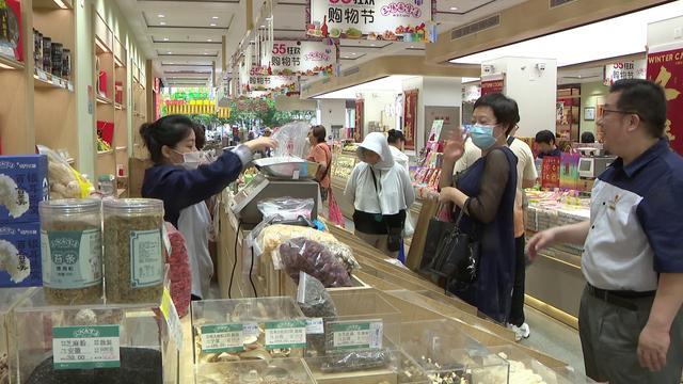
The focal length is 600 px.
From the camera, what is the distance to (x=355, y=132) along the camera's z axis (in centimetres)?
2117

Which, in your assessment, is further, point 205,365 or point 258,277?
point 258,277

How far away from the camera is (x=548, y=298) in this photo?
562cm

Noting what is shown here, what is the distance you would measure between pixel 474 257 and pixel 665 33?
156 inches

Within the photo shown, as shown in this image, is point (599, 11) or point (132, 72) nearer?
point (599, 11)

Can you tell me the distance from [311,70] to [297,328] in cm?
933

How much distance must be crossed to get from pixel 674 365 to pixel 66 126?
14.1 ft

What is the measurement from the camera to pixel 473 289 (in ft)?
10.8

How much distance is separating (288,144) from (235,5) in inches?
269

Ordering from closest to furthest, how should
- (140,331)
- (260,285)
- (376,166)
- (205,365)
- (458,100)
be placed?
(140,331) < (205,365) < (260,285) < (376,166) < (458,100)

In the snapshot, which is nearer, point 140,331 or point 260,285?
point 140,331

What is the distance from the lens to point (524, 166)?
5.14 meters

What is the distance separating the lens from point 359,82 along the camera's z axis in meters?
17.0

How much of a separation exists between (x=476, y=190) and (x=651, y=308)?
1207 millimetres

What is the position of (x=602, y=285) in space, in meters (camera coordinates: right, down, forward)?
(1.08, 0.39, 2.47)

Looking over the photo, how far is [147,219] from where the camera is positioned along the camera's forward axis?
125cm

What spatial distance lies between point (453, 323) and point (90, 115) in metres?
4.68

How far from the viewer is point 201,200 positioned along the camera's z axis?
279cm

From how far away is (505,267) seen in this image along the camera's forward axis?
328 cm

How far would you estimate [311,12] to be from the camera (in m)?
6.34

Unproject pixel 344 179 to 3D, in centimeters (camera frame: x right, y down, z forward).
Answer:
(5, -25, 1223)

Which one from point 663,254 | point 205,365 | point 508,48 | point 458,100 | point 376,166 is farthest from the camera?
point 458,100

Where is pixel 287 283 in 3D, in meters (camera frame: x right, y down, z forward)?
(-0.19, 0.32, 2.10)
